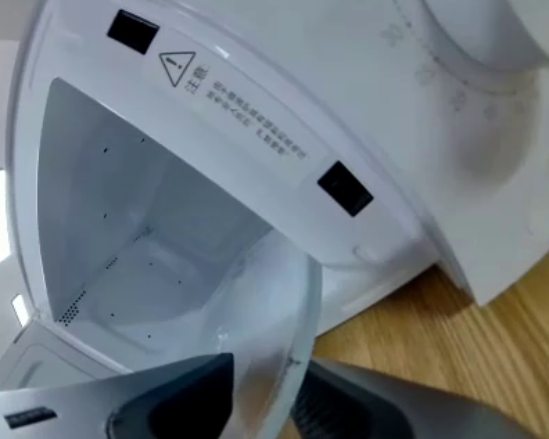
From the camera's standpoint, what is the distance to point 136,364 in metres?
0.191

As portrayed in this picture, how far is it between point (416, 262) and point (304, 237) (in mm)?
57

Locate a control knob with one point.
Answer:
(494, 4)

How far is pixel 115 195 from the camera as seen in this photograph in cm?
22.9

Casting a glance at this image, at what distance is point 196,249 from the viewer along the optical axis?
39.4 centimetres

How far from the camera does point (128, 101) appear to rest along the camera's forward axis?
0.214ft

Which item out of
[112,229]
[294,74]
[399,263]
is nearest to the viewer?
[294,74]

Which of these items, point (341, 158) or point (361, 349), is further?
point (361, 349)

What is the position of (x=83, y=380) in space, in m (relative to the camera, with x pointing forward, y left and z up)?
(0.139, 0.218, -0.174)

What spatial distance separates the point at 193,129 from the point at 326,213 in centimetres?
5.9

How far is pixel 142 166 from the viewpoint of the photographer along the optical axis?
0.249m

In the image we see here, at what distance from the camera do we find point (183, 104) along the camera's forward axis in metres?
0.066

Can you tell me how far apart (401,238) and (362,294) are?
3.6cm

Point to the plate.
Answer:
[264,349]

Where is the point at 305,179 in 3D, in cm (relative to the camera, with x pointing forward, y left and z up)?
(7.7, -1.1, 1.5)

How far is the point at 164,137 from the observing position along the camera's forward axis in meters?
0.072

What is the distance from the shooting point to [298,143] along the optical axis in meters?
0.071

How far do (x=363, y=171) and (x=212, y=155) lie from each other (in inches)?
2.15
